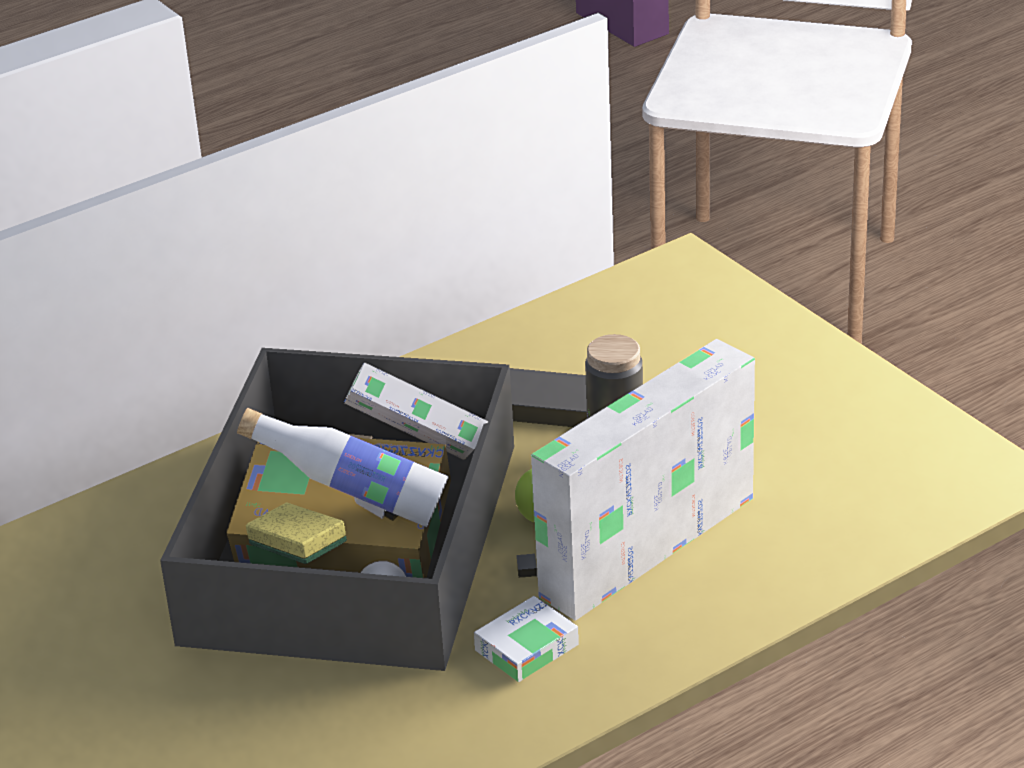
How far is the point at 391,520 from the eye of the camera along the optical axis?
8.633 feet

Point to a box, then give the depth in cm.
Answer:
[526, 638], 253.4 cm

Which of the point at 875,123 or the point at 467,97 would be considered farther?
the point at 875,123

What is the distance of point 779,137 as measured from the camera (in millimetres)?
4301

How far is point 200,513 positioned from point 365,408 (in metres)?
0.237

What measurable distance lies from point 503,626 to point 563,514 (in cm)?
14.1

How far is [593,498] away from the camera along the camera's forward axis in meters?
2.526

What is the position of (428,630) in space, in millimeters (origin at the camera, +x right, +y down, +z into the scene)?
(-88, 259, 2509)

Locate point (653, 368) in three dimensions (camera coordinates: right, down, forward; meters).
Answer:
(0.176, -0.019, 2.977)

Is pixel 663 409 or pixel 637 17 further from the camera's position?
pixel 637 17

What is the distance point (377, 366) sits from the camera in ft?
9.240

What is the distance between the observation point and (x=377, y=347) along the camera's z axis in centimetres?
326.7

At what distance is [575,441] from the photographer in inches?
99.51

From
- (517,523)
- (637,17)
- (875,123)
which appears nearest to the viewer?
(517,523)

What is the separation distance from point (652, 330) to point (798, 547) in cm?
46.7

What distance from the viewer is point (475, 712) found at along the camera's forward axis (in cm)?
248.4

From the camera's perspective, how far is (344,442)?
2.596m

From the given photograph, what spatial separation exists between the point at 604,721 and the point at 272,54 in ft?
11.185
